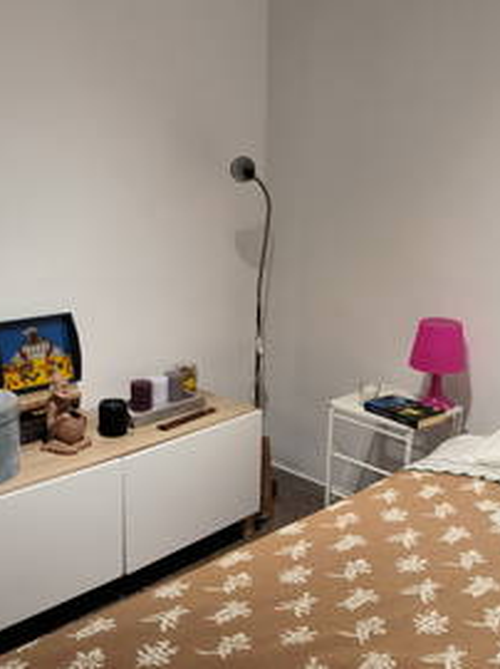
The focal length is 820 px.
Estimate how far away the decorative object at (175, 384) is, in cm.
288.6
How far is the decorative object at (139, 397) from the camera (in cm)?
277.9
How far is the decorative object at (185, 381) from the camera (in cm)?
293.9
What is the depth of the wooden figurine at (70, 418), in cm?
244.0
